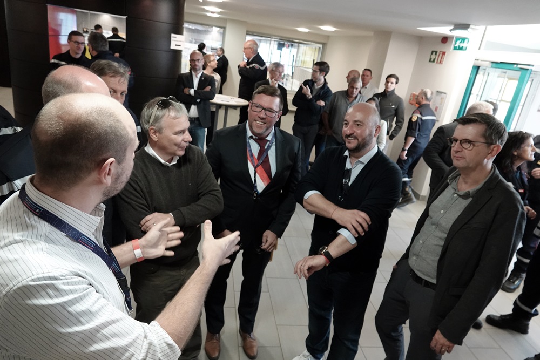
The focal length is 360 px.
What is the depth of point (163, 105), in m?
1.475
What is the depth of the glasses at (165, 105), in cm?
150.0
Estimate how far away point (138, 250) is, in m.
1.090
